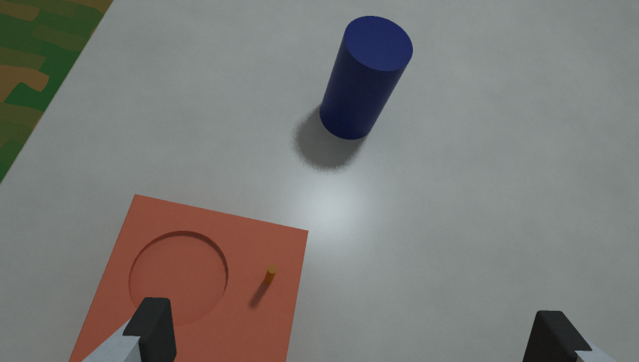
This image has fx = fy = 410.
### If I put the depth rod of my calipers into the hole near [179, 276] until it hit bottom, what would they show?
About 0.4 cm.

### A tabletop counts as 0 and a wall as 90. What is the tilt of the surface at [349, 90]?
About 90°.

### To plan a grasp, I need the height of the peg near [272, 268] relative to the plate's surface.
About 2.4 cm.

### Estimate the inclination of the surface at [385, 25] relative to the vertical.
About 90°.

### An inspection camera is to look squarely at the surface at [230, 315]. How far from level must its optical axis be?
About 90°.

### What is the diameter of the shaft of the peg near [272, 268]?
About 0.4 cm.

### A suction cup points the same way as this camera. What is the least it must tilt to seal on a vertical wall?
About 62°.

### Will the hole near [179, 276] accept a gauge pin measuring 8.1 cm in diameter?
No.

